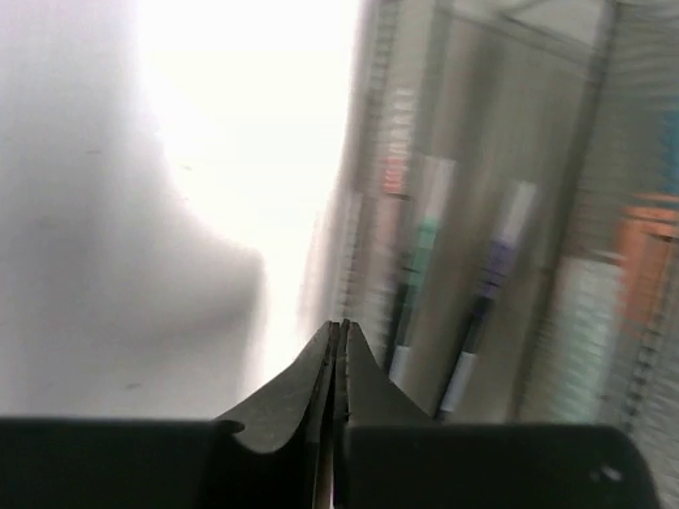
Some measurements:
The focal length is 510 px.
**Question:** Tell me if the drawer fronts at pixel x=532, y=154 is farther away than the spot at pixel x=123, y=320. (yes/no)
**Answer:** yes

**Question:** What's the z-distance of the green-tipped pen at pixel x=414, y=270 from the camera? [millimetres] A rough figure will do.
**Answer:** 237 millimeters

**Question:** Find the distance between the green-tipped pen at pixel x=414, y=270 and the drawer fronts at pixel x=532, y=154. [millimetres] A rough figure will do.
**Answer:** 81 millimeters

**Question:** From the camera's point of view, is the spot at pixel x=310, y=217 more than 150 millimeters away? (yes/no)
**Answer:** yes

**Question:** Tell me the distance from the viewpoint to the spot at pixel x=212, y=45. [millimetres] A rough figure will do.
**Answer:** 196 millimeters

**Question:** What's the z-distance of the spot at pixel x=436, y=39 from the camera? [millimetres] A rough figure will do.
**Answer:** 222 millimeters

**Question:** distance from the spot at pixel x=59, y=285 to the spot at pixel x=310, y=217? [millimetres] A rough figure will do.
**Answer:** 99 millimeters

